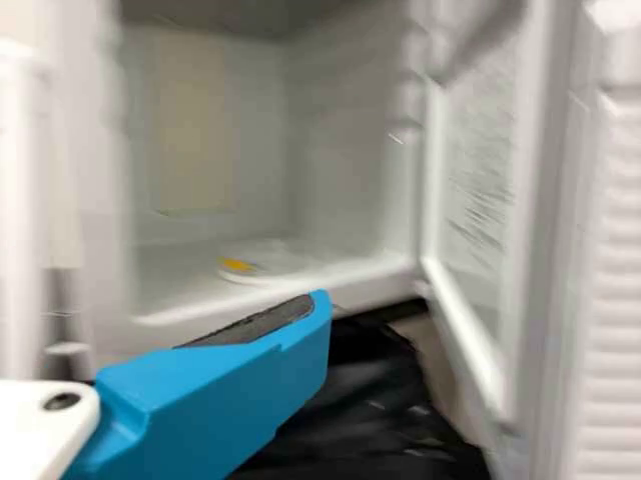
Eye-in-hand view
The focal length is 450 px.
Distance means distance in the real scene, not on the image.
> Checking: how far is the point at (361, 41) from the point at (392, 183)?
Straight line: 150 mm.
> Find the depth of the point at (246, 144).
Its depth is about 585 mm.
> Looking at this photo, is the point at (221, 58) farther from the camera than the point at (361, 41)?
Yes
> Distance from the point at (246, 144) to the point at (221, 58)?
It comes to 105 mm.
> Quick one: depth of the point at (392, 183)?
It's 452 mm away.
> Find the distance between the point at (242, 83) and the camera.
The depth is 564 mm.
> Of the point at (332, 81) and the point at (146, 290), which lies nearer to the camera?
Closer: the point at (146, 290)
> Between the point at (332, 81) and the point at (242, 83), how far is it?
About 124 mm, straight-line.
